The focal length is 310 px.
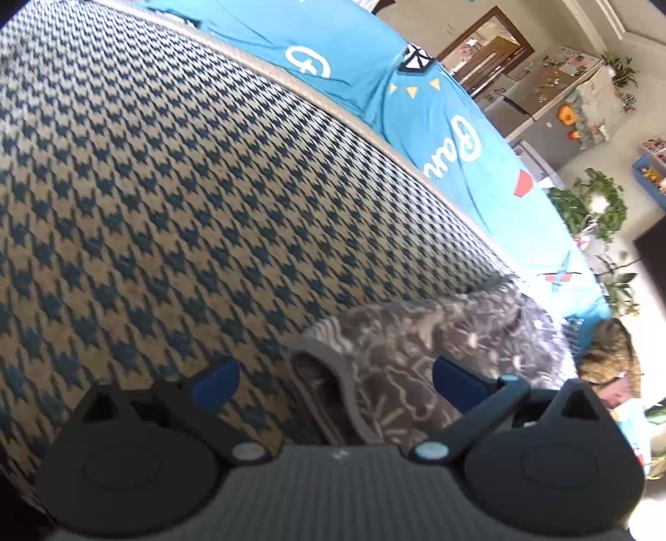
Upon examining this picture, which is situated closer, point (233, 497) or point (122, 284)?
point (233, 497)

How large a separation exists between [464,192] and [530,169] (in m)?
1.73

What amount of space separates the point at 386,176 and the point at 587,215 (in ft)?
5.96

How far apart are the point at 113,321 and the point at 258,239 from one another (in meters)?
0.12

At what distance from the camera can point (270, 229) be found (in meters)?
0.23

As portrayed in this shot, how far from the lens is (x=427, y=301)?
0.831 feet

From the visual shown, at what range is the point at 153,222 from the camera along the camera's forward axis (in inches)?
6.70

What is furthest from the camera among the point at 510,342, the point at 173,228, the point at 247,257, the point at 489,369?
the point at 510,342

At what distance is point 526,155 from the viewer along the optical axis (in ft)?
5.94

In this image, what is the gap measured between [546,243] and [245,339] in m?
0.72

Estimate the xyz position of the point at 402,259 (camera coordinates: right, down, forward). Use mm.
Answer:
(69, -31, 334)

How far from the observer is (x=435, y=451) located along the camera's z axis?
0.198ft

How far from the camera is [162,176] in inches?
7.48

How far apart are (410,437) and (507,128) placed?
2599 millimetres

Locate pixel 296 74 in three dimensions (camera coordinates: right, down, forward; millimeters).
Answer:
(-67, -325, 389)

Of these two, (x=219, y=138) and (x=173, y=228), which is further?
(x=219, y=138)

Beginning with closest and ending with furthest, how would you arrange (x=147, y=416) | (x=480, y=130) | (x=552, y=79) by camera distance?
1. (x=147, y=416)
2. (x=480, y=130)
3. (x=552, y=79)

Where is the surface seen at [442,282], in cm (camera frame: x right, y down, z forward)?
(12.6, -0.6, 36.7)

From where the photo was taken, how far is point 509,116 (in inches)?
78.55

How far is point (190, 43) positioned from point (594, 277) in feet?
3.64

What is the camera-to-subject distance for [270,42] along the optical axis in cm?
35.5

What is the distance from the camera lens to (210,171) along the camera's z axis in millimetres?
222

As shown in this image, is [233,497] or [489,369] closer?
[233,497]
